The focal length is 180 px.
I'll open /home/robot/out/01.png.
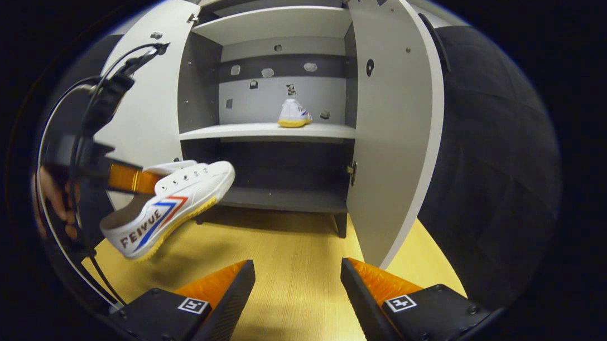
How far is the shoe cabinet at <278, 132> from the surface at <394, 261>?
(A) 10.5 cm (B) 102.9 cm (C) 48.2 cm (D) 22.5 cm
(C) 48.2 cm
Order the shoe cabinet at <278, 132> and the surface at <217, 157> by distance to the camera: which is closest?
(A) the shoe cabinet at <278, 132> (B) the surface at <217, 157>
(A) the shoe cabinet at <278, 132>
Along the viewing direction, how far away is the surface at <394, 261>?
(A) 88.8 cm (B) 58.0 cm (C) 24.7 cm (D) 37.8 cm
(D) 37.8 cm
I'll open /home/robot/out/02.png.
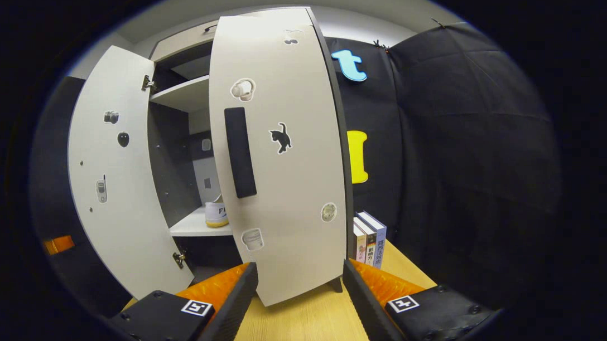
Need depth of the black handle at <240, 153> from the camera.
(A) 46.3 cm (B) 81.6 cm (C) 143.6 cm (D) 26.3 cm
(D) 26.3 cm
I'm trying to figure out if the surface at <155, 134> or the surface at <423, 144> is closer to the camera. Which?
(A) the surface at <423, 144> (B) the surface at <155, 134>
(B) the surface at <155, 134>
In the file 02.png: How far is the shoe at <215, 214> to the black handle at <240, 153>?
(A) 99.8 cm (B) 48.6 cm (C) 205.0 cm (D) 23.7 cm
(D) 23.7 cm
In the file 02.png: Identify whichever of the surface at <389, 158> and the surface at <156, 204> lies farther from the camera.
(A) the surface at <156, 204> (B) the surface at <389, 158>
(B) the surface at <389, 158>
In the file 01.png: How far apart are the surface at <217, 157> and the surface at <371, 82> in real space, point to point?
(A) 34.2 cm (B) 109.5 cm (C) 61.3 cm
(C) 61.3 cm
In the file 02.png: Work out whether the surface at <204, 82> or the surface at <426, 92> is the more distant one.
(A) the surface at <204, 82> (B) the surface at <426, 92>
(B) the surface at <426, 92>
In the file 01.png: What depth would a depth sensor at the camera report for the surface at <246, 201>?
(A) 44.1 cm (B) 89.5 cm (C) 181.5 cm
(A) 44.1 cm
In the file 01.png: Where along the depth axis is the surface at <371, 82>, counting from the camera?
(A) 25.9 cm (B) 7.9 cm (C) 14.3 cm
(A) 25.9 cm
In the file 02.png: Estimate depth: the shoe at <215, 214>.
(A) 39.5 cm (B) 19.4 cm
(A) 39.5 cm
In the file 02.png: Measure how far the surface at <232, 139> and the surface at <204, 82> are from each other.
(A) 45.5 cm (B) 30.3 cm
(B) 30.3 cm
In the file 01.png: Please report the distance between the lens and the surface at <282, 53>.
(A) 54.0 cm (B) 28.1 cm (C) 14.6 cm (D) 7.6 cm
(A) 54.0 cm
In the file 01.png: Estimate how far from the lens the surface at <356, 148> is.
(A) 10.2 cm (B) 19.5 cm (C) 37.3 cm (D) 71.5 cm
(C) 37.3 cm
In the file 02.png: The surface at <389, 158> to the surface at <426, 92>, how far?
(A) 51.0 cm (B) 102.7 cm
(A) 51.0 cm
